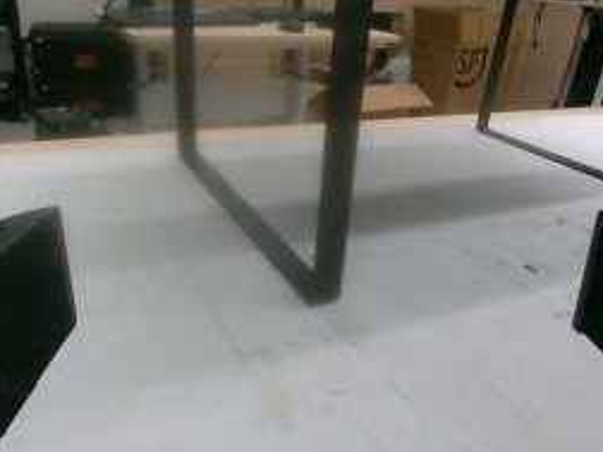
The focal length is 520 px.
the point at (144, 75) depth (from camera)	160.3 cm
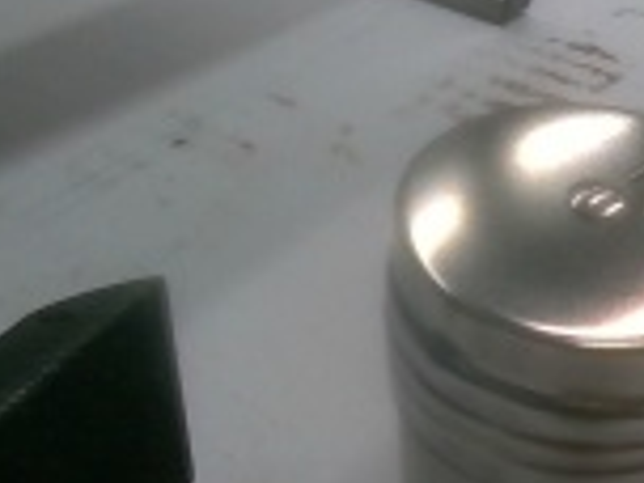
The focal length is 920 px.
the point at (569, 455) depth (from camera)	8.3 cm
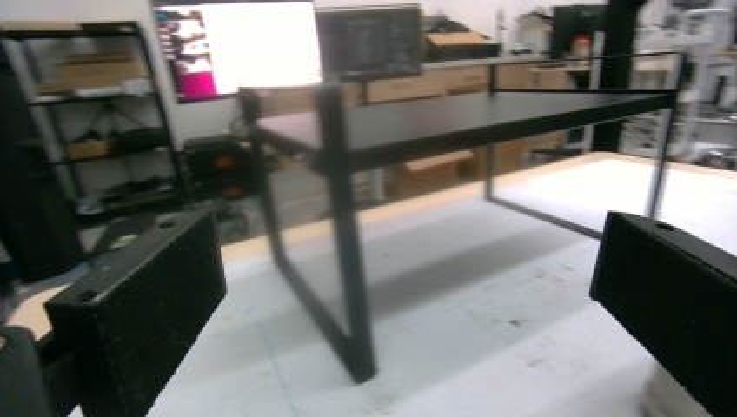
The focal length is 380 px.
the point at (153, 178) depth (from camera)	272.2 cm
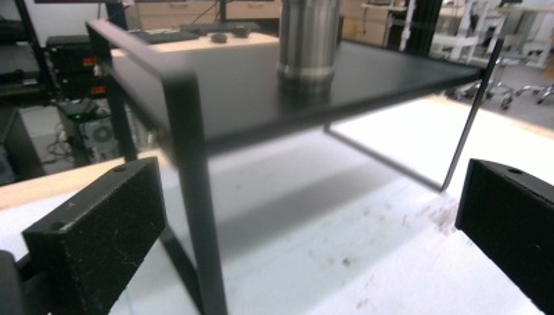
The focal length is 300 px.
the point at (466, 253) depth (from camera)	28.3 cm
